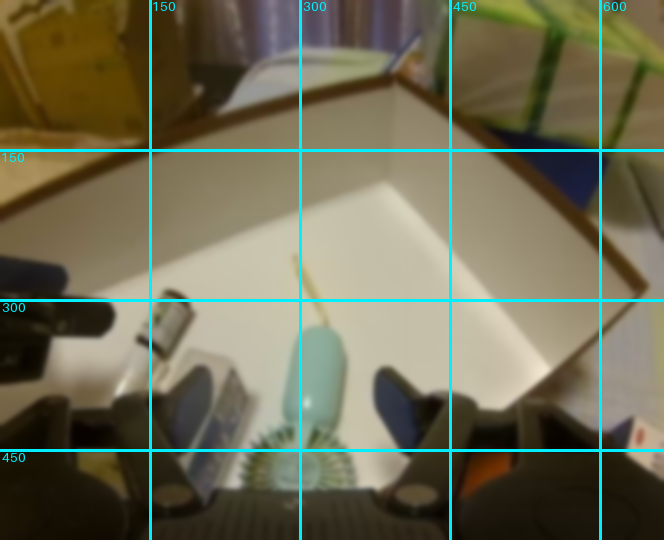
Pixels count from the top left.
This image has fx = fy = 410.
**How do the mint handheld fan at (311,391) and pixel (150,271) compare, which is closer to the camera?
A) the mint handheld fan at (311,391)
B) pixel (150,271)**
A

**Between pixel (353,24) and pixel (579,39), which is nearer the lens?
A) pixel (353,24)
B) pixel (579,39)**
B

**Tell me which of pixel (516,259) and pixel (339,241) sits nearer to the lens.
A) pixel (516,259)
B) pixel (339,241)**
A

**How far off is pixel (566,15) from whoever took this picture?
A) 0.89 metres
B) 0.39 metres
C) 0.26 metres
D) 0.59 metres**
C

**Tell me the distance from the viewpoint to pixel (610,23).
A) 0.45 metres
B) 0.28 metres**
B

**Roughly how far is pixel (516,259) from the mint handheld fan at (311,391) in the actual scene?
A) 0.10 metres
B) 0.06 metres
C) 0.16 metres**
C

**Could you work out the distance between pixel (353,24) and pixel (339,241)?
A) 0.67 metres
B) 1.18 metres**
B

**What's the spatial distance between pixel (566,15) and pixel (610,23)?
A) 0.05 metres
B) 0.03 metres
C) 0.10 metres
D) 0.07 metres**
D

